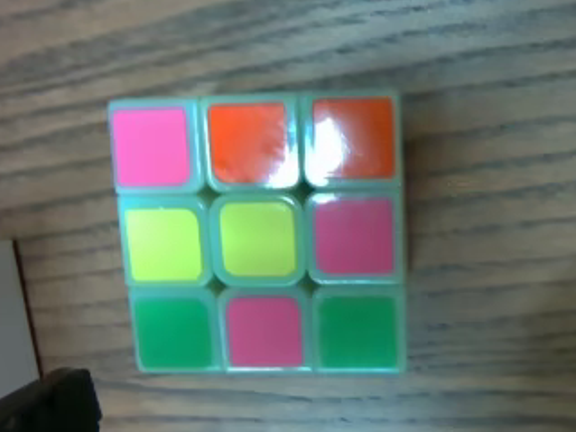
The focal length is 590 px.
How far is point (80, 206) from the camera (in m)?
0.17
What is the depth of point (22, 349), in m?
0.18
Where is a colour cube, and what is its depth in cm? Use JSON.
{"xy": [259, 174], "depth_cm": 10.9}
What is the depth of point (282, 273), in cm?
11.3
